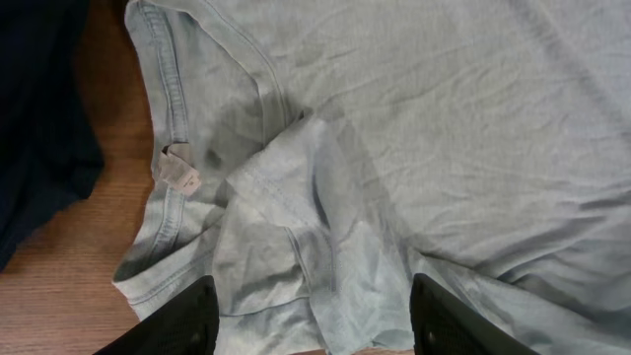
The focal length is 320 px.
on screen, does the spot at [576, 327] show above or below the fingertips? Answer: The spot at [576, 327] appears below the fingertips in the image.
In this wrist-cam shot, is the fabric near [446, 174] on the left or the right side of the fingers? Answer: I'm going with right.
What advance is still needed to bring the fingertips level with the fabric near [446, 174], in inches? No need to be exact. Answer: I'd say 6 inches.
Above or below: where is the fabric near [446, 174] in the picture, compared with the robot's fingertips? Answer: The fabric near [446, 174] appears above the robot's fingertips in the picture.
